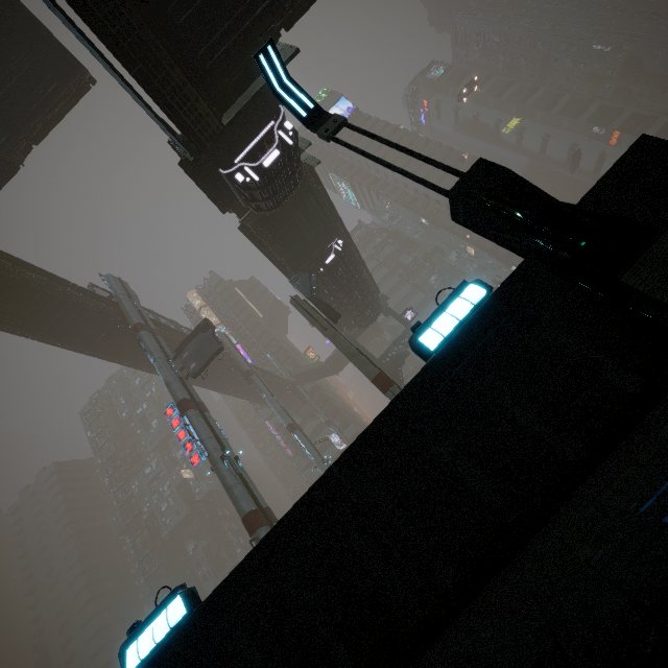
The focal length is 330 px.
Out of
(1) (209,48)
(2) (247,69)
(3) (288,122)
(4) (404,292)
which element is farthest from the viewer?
(4) (404,292)

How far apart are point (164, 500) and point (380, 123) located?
93316 millimetres

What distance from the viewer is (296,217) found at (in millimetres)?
21031

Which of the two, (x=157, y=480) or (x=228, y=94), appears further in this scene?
(x=157, y=480)

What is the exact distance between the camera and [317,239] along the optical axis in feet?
76.8

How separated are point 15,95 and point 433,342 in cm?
2711

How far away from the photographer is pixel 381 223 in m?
74.7

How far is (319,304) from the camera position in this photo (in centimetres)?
2227

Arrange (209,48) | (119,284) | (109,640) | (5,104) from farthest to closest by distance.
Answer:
(109,640), (119,284), (5,104), (209,48)

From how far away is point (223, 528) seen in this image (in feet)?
200

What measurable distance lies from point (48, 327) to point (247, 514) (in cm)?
2276

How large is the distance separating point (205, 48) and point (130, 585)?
105 m

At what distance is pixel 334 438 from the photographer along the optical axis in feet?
198

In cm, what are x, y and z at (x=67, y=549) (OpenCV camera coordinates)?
(-5998, 4848, 7512)

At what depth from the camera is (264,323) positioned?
7850 cm

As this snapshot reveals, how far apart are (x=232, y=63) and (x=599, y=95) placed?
329 ft

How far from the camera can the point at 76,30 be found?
8320 mm

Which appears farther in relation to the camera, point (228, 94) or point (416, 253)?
point (416, 253)

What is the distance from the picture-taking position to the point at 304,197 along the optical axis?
2045 centimetres

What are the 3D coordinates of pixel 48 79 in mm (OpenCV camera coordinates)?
(-16186, -14410, 18938)

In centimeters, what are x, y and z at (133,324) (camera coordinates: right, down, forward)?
(-1645, -81, 2734)

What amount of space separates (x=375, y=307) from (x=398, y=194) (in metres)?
52.7

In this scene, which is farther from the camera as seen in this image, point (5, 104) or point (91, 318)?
point (91, 318)
